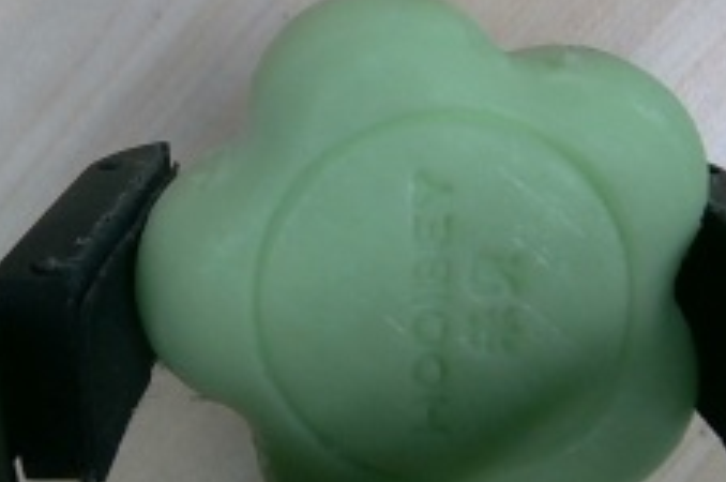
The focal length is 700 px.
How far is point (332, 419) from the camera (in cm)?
7.4
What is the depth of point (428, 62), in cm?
7.0
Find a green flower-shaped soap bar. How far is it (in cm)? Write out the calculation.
Position in the image: (409, 258)
Edge pixels: (143, 246), (672, 278)
Size in pixels = √((672 − 143)² + (278 − 246)²) = 530 px
Real size ≈ 5.8 cm
Distance from the camera = focal length × real size ÷ size in pixels = 700 × 5.8 ÷ 530 = 7.7 cm
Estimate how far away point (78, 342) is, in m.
0.07
